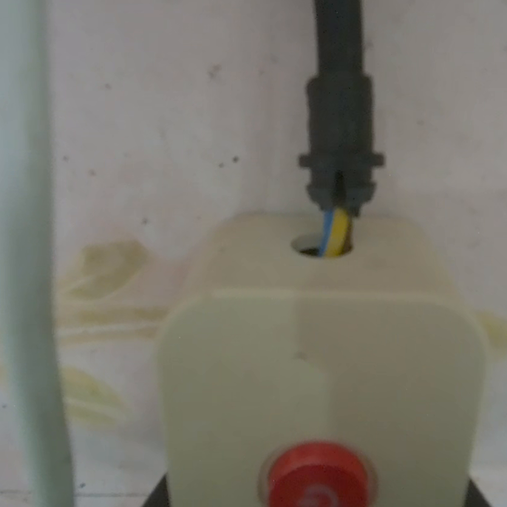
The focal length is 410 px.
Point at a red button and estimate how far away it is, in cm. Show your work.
Pixel: (316, 483)
Opposite edges: (266, 490), (369, 490)
Span in pixels = 369 - 266 = 103 px
Real span ≈ 1.6 cm
Depth = focal length * real span / span in pixels = 410 * 1.6 / 103 = 6.4 cm
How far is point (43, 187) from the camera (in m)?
0.080
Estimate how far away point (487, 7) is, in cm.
7.0
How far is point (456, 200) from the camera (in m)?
0.082
